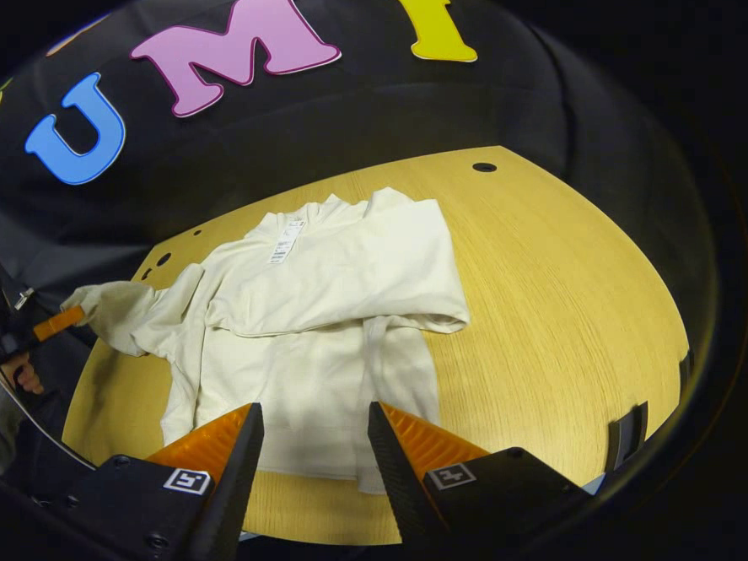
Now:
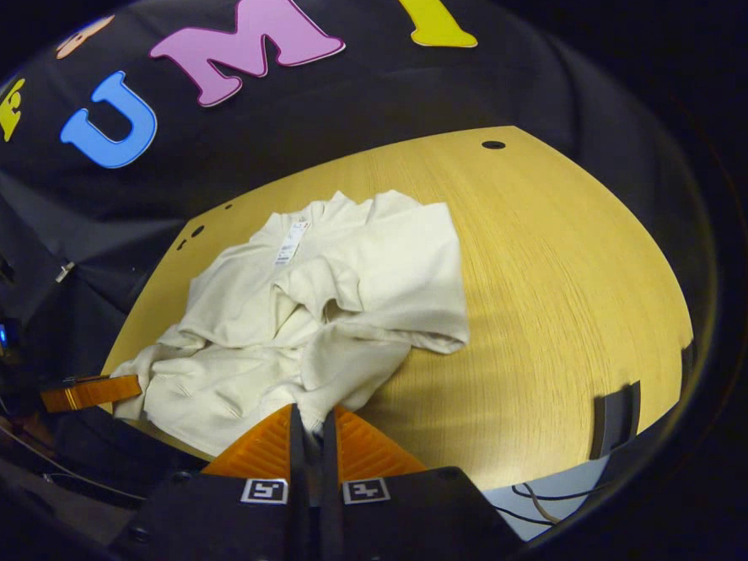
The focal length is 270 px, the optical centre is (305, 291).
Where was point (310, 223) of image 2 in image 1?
[306, 222]
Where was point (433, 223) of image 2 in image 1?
[427, 216]
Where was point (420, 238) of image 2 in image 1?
[418, 228]
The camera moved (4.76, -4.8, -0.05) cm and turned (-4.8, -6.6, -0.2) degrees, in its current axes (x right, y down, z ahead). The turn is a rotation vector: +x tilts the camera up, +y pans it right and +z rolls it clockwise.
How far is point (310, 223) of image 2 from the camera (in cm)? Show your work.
In image 1: (306, 222)
Lens distortion: too large to triangulate
Depth: about 48.1 cm
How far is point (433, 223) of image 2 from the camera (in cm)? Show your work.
In image 1: (427, 216)
Lens distortion: too large to triangulate
Depth: about 29.9 cm
